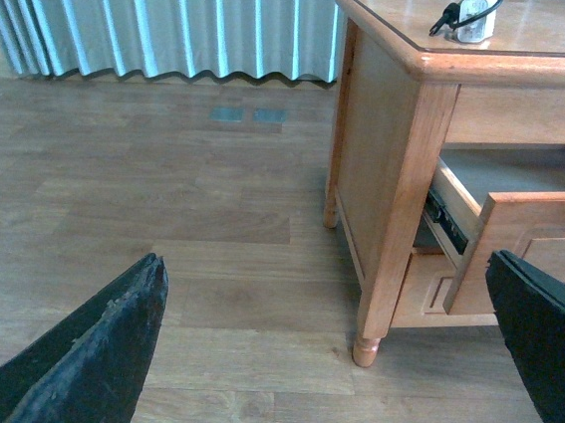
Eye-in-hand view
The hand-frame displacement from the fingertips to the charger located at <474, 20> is 0.160 m to the right, 0.022 m up and 0.301 m forward.
